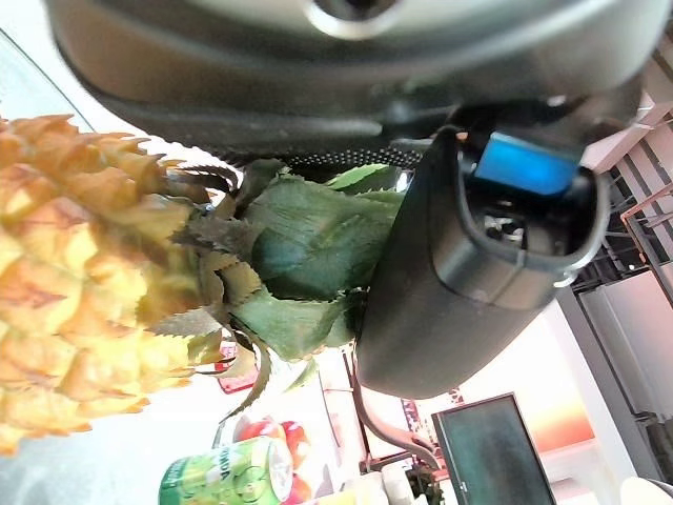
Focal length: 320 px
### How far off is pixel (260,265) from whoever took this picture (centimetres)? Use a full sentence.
Looking through the camera, pixel (260,265) is about 8.4 cm away.

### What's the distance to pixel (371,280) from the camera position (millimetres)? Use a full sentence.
Pixel (371,280) appears at a camera distance of 78 mm.

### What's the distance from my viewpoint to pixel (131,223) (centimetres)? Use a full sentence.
From where the picture was taken, pixel (131,223) is about 8.1 cm away.

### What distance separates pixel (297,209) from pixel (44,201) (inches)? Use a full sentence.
Measured point to point, pixel (297,209) and pixel (44,201) are 2.4 in apart.

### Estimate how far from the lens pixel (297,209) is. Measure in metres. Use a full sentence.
In this image, the depth of pixel (297,209) is roughly 0.081 m.

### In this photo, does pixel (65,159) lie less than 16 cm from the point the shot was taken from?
yes

